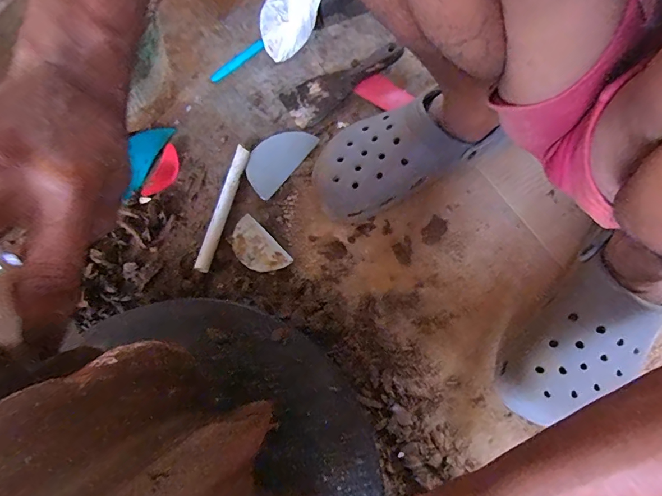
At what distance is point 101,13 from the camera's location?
234 millimetres

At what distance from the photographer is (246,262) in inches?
19.00

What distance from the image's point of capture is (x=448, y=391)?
443 mm

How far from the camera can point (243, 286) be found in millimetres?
480

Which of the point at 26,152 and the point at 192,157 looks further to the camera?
the point at 192,157

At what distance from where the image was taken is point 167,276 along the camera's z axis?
487 millimetres

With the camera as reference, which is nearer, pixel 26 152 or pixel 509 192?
pixel 26 152

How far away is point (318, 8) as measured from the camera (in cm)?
57.5

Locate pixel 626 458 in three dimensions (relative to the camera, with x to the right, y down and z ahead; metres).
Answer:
(0.180, 0.128, 0.248)

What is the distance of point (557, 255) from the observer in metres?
0.491

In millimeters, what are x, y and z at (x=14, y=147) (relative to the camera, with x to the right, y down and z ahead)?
(-135, -43, 175)

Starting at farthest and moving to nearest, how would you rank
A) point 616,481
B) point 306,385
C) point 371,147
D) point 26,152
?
point 371,147, point 306,385, point 616,481, point 26,152

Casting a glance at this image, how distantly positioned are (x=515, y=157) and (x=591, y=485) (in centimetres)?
39.1

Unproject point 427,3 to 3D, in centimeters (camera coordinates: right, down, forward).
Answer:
(4.9, -12.4, 20.8)

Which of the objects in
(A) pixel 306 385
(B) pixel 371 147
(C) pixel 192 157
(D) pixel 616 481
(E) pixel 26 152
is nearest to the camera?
(E) pixel 26 152

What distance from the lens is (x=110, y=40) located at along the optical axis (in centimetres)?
23.7

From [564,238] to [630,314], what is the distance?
0.437 feet

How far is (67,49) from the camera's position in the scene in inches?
9.06

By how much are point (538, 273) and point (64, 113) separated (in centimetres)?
48.1

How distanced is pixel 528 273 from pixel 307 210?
0.277 metres

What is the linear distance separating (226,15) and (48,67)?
1.605ft

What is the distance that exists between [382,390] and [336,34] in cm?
50.6

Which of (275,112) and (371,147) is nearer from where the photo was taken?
(371,147)
